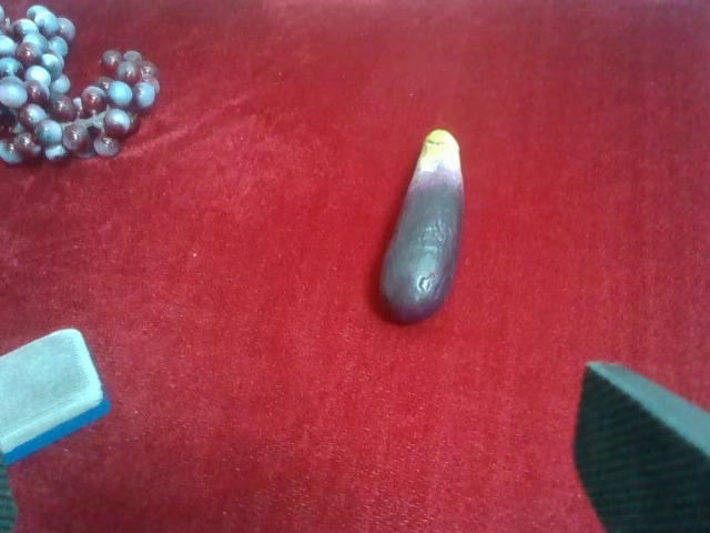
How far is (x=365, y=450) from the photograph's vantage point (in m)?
0.370

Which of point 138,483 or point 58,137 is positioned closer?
point 138,483

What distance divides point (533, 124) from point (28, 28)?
379 millimetres

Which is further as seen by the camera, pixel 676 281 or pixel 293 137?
pixel 293 137

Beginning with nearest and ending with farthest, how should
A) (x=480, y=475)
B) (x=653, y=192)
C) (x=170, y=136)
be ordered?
(x=480, y=475) < (x=653, y=192) < (x=170, y=136)

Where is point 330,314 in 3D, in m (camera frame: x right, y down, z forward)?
(-0.019, 0.021, 0.418)

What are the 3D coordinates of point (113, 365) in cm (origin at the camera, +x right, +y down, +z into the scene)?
(-14.7, 5.0, 40.8)

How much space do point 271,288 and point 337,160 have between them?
11.5 cm

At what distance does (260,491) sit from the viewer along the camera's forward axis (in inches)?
14.23

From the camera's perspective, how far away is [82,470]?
37.4 centimetres

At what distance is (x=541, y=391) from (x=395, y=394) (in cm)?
8.2

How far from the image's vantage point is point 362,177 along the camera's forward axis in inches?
18.84

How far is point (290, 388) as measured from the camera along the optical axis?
393 millimetres

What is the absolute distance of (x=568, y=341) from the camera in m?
0.399

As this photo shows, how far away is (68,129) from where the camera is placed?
0.483 meters

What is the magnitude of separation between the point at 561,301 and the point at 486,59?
22.4cm

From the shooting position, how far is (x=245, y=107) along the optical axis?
20.64 inches

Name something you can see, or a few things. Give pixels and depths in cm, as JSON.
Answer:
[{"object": "blue underside", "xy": [58, 431], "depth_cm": 37.6}]
